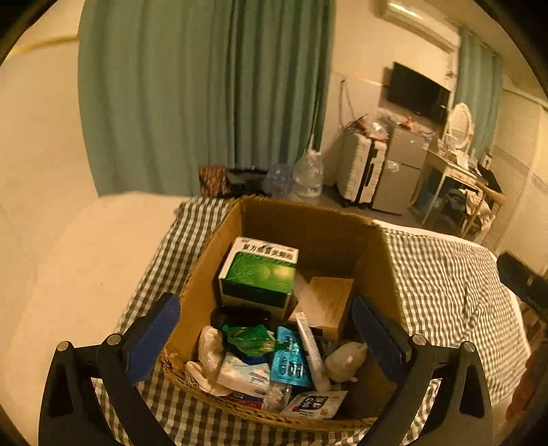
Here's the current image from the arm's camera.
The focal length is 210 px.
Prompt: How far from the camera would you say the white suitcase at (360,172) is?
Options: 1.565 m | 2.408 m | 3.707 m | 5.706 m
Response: 1.565 m

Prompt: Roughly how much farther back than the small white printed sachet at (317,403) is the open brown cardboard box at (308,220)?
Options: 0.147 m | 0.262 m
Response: 0.147 m

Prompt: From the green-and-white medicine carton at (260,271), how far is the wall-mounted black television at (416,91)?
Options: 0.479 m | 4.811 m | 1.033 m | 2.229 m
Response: 2.229 m

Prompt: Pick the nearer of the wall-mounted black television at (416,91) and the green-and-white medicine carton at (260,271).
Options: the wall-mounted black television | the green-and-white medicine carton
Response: the green-and-white medicine carton

